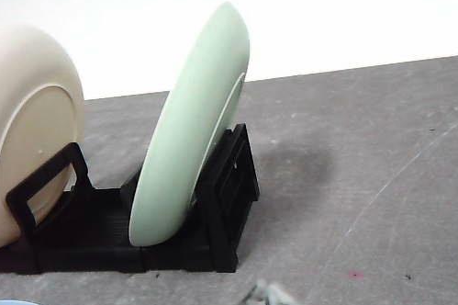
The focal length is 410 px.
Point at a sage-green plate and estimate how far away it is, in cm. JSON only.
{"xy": [200, 105], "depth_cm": 24.7}
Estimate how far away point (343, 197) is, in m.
0.390
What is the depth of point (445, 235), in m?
0.323
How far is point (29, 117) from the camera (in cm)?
32.8
